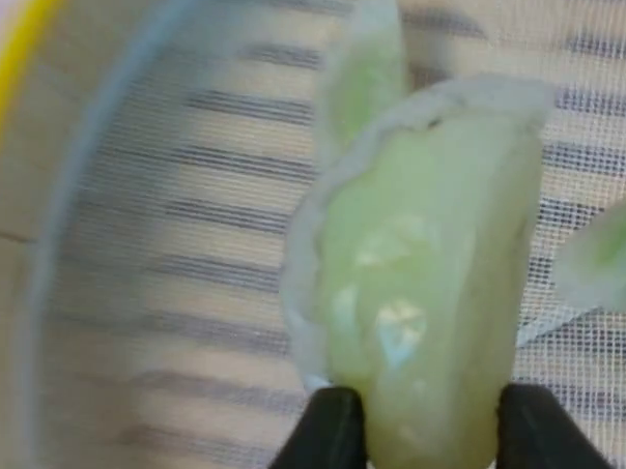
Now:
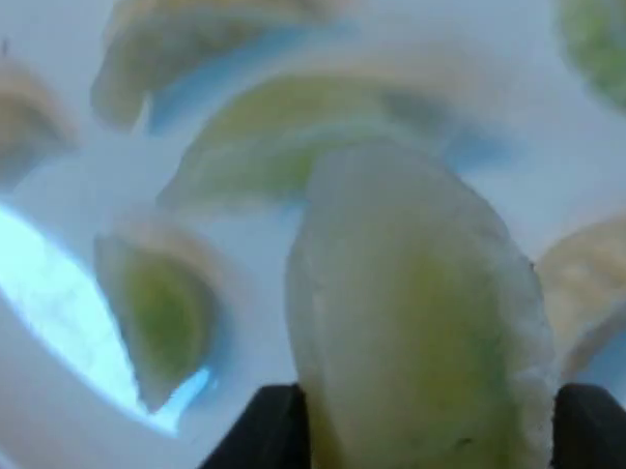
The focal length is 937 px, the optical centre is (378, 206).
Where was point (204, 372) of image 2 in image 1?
out of view
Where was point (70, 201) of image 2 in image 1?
out of view
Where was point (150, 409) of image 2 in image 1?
out of view
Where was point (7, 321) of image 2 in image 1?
out of view
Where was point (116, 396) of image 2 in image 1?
out of view
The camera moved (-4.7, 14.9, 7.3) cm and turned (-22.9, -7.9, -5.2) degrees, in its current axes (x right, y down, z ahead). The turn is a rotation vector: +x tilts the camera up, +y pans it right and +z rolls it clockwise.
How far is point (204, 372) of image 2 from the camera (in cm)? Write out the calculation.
In image 1: out of view, so can't triangulate
Estimated depth ≈ 23.7 cm
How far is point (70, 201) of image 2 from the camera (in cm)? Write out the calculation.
In image 1: out of view, so can't triangulate
Estimated depth ≈ 23.1 cm
